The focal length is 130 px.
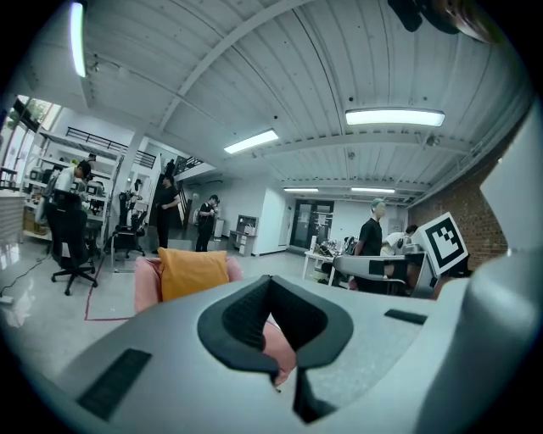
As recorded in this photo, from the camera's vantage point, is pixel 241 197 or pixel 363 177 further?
pixel 241 197

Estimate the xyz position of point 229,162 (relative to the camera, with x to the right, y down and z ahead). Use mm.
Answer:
(-1179, -1559, 3525)

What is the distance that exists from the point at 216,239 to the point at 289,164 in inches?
133.95

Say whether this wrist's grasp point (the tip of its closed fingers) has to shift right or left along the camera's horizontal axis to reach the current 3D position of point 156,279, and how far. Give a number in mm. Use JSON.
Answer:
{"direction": "left", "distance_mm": 569}

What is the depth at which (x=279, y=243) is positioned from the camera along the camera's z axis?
5285 millimetres

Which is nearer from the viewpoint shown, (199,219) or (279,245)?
(199,219)

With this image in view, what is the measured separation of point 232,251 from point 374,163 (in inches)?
185.55

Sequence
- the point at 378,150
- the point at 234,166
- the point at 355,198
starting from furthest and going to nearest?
the point at 355,198, the point at 234,166, the point at 378,150

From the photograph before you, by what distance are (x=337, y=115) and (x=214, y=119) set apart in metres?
2.061

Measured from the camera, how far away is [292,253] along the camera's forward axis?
5.421 m

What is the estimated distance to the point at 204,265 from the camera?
1.960 feet

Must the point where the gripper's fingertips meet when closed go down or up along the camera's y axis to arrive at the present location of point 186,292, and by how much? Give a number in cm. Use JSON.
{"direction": "down", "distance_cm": 30.2}

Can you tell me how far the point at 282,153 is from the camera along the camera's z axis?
2521 millimetres

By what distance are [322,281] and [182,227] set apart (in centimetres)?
535.5

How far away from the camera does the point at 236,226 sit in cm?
468.5

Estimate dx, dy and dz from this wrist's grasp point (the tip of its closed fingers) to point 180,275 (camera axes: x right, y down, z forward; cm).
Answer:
(-41.7, 22.7, 37.6)

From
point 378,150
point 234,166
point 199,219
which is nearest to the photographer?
point 378,150

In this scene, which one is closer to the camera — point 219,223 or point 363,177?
point 363,177

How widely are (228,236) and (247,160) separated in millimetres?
2981

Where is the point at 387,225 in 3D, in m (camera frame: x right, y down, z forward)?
(4.597, 0.391, 3.956)

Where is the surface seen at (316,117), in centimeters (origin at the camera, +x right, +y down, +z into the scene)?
(71.7, -151.2, 162.9)

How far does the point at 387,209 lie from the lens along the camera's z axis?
4.027m

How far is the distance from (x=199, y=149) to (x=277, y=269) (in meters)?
3.874

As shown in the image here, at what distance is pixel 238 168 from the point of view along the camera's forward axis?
417.1 centimetres

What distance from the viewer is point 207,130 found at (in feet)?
7.467

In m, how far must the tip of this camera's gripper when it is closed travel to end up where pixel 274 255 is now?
4.817

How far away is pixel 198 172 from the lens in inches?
182.28
